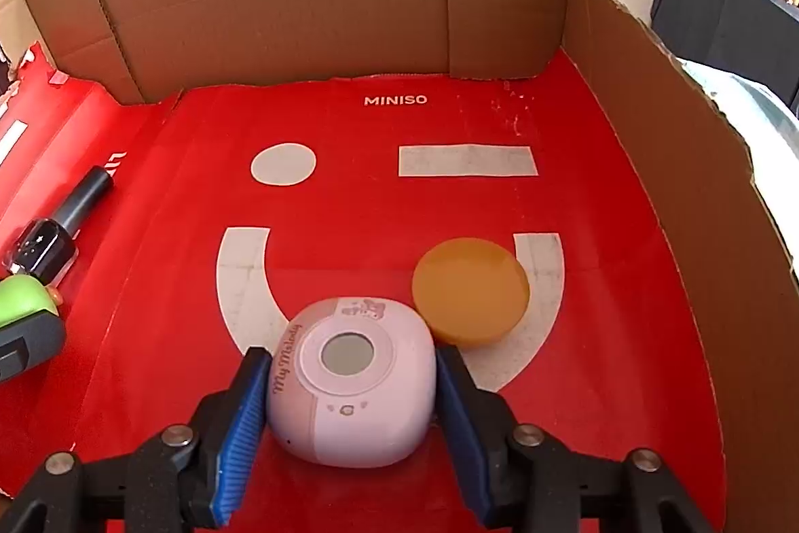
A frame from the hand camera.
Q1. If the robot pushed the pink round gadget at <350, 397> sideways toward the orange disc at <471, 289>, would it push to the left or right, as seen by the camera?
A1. Right

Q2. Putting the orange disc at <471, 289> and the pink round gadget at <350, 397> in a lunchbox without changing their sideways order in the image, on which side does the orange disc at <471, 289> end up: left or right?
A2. Right

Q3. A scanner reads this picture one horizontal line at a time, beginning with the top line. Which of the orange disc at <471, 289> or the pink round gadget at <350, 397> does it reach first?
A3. The orange disc

